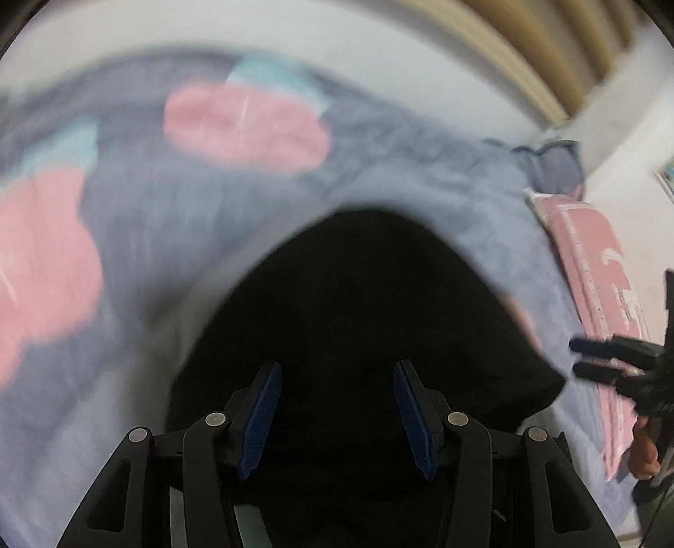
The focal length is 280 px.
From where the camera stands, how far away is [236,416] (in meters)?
0.073

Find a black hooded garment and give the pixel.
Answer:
[368,300]

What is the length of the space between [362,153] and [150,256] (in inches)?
10.69

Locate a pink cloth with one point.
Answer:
(591, 274)

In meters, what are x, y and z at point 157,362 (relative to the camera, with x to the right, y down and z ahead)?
(-0.108, 0.051, 0.135)

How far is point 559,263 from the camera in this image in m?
0.471

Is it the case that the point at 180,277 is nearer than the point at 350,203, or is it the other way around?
the point at 180,277

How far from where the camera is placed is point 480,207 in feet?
1.307

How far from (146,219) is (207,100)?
0.183 m

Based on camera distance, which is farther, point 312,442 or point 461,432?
point 312,442

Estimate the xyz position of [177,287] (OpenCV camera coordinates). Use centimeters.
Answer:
(-10.6, 0.7, 16.4)

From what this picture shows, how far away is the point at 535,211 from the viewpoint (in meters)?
0.513

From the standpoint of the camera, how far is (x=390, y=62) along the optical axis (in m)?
0.388

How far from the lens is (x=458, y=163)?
434 millimetres

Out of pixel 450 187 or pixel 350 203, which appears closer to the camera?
pixel 350 203

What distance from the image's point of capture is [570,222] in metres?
0.456

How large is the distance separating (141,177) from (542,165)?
0.832 meters

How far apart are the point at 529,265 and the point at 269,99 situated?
46.9 cm

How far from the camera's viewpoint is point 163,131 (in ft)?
0.703
